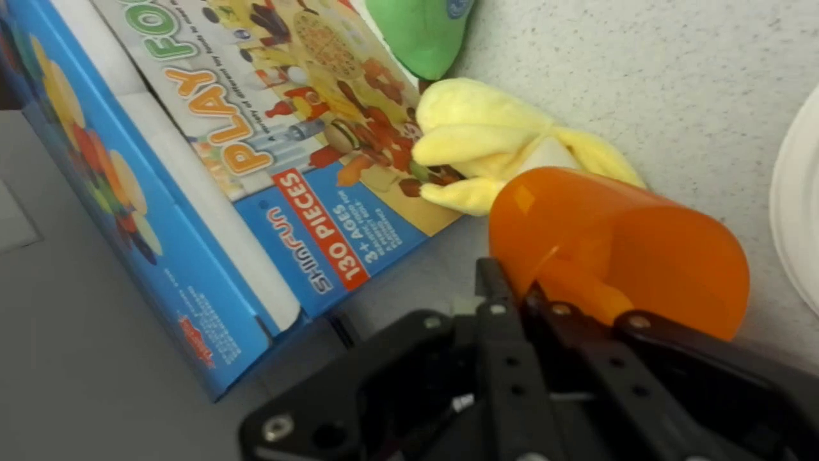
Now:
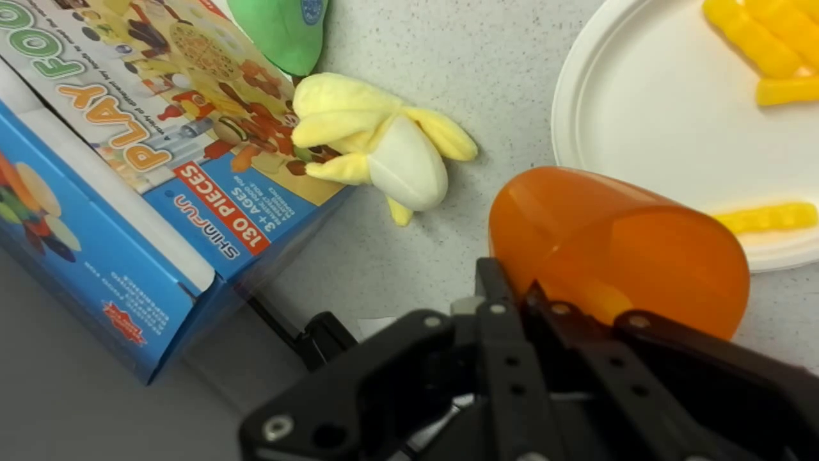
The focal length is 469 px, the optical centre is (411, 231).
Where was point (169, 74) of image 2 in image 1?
[285, 66]
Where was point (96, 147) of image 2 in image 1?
[193, 141]
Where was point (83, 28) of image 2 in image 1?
[204, 8]
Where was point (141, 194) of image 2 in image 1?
[232, 202]
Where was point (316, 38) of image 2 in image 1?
[456, 35]
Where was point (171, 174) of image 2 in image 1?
[270, 181]
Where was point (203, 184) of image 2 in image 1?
[303, 197]
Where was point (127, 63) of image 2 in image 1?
[242, 49]
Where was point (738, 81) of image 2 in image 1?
out of view
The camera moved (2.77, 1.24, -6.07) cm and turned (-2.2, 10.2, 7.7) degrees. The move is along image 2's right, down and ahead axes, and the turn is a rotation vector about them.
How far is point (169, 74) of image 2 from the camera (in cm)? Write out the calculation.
Same point in image 1: (285, 66)
Lens distortion: small
Without the rotation = (285, 66) rotated by (2.2, -10.2, -7.7) degrees = (163, 59)
Parallax in y = 59 - 74 = -15 px
Pixels from centre = 59 - 231 = -172 px
Depth = (focal length * move down - pixels from centre * move ahead) / parallax = (469 * 1.24 - (-172) * (-6.07)) / (-15) = (581.56 - 1044.04) / (-15) = -462.48 / (-15) = 30.8 cm
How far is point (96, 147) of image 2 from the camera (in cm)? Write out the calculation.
Same point in image 1: (193, 141)
Lens distortion: small
Without the rotation = (193, 141) rotated by (2.2, -10.2, -7.7) degrees = (66, 151)
Parallax in x = 66 - 96 = -30 px
Pixels from centre = 66 - 411 = -345 px
Depth = (focal length * move right - pixels from centre * move ahead) / parallax = (469 * 2.77 - (-345) * (-6.07)) / (-30) = (1299.13 - 2094.15) / (-30) = -795.02 / (-30) = 26.5 cm
